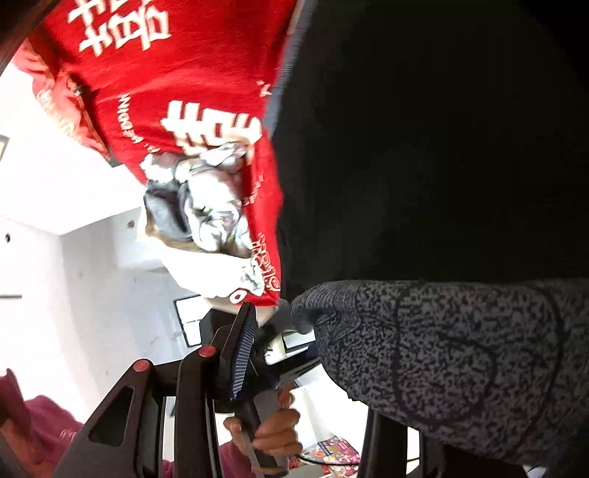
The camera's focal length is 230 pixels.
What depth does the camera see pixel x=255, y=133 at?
Estimated at 0.597 meters.
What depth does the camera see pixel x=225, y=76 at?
Estimated at 0.371 meters.
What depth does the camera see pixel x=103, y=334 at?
Estimated at 2.093 meters.
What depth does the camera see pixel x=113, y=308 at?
Estimated at 2.310 meters.
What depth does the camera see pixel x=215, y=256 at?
Estimated at 0.768 meters.
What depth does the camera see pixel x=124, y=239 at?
Estimated at 2.604 meters.
